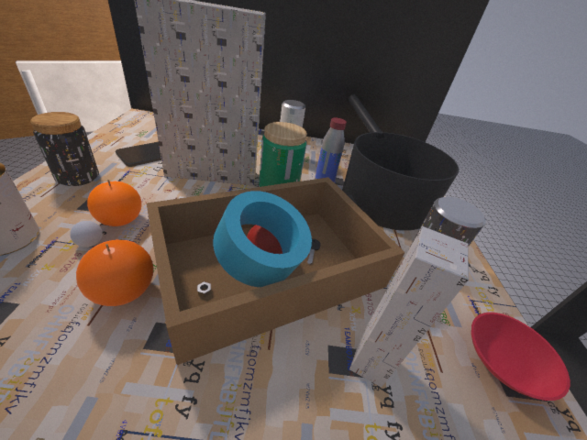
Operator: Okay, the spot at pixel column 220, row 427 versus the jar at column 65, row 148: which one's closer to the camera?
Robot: spot at pixel column 220, row 427
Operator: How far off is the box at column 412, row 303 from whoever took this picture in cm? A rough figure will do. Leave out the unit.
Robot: 23
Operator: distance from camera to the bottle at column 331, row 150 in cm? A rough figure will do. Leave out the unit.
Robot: 57
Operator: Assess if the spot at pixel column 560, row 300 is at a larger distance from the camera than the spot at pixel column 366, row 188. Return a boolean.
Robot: True
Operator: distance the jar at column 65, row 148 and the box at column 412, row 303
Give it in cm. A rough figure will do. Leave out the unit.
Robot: 56
